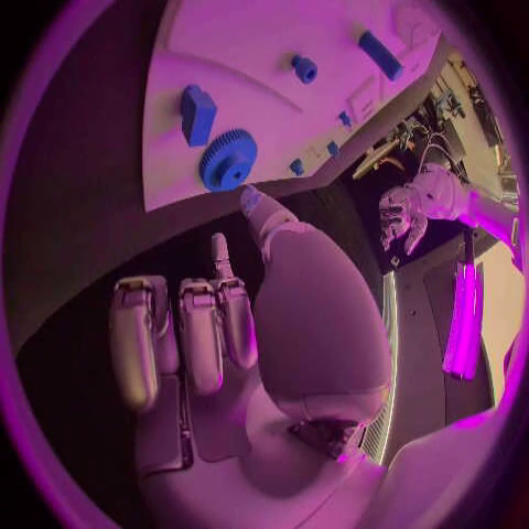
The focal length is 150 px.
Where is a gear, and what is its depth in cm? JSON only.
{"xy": [228, 160], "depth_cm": 11.5}
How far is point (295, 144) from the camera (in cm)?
18.7
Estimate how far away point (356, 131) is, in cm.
25.1
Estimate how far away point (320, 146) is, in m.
0.232
